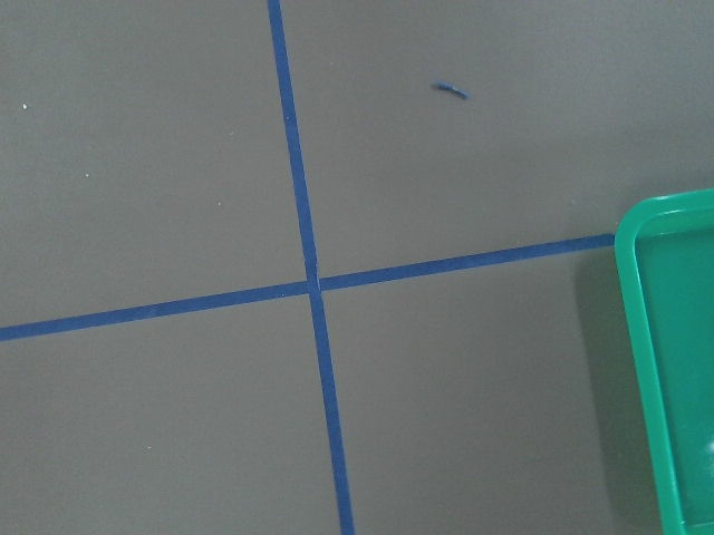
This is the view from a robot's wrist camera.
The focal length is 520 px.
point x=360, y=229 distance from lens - 40.3 cm
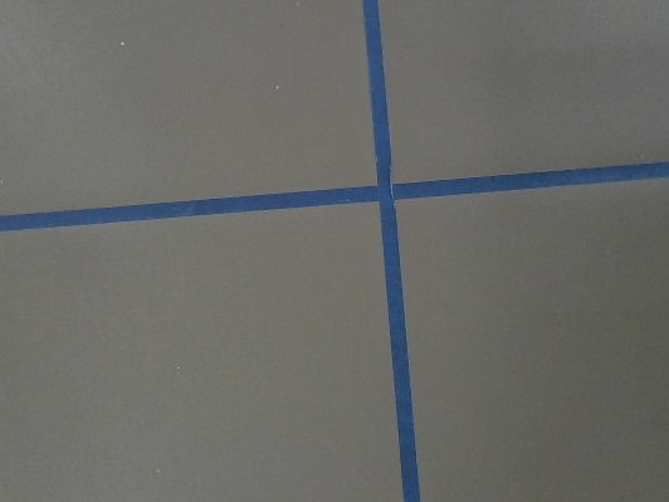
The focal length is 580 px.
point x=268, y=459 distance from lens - 36.5 cm
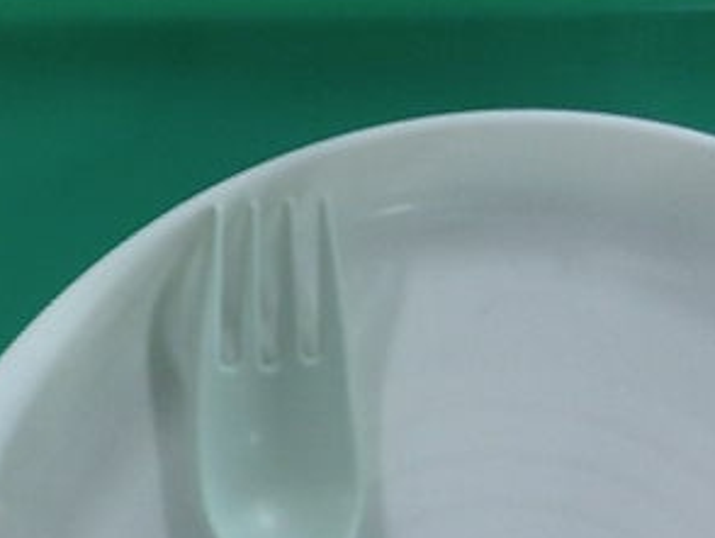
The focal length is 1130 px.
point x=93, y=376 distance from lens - 15.5 cm
